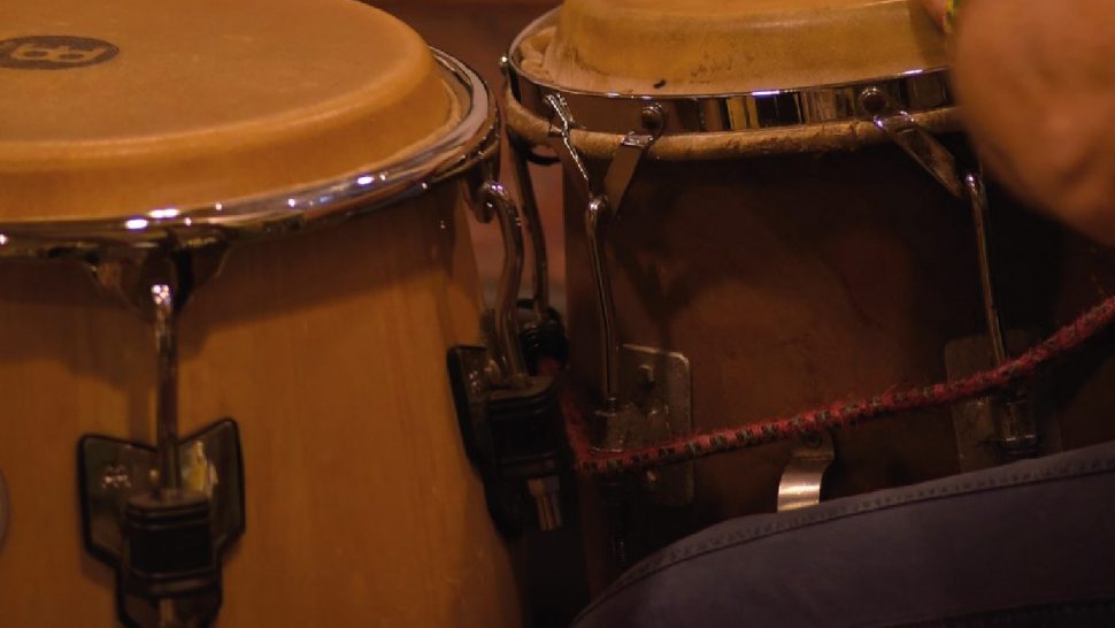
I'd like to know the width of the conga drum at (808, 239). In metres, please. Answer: 0.3 m
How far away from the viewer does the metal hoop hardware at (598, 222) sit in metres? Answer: 1.3 m
